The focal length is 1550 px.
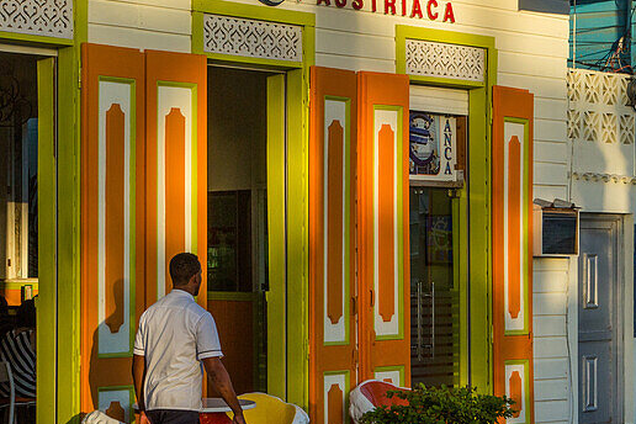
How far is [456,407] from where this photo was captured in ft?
32.9

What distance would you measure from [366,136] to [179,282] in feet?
13.2

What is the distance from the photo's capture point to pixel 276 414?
1204cm

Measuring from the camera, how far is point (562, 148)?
610 inches

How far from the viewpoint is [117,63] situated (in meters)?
11.3

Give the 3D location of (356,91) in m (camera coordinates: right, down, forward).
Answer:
(0.33, -1.02, 13.25)

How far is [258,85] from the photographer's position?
1405cm

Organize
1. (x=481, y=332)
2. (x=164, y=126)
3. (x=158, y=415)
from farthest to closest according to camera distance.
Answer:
(x=481, y=332) → (x=164, y=126) → (x=158, y=415)

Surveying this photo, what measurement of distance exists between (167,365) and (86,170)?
6.84 ft

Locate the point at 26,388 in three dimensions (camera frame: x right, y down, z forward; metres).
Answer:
(-2.43, 1.48, 12.81)

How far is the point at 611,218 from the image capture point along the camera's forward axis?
1661cm

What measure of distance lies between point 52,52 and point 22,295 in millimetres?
4385

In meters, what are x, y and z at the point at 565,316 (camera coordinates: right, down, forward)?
(2.44, 1.03, 15.53)

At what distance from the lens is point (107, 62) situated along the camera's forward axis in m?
11.2

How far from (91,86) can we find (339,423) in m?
3.79

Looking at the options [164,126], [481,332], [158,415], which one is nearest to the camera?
[158,415]

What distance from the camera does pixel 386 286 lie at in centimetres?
1352

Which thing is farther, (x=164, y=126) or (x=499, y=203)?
(x=499, y=203)

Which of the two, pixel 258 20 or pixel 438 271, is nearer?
pixel 258 20

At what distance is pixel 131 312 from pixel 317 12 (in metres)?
3.20

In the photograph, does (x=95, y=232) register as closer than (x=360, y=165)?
Yes

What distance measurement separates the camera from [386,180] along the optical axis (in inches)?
534

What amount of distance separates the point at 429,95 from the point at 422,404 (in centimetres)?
472
